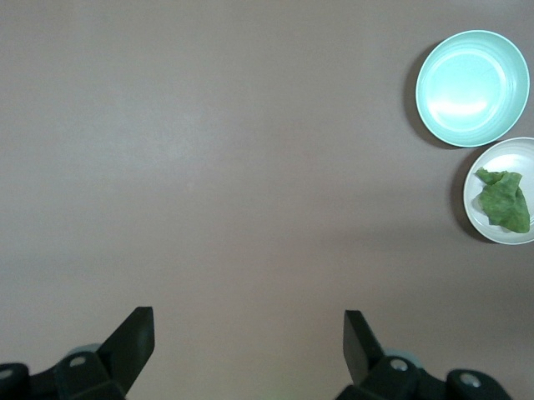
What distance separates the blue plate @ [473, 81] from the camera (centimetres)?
58.2
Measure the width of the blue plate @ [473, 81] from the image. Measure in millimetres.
201
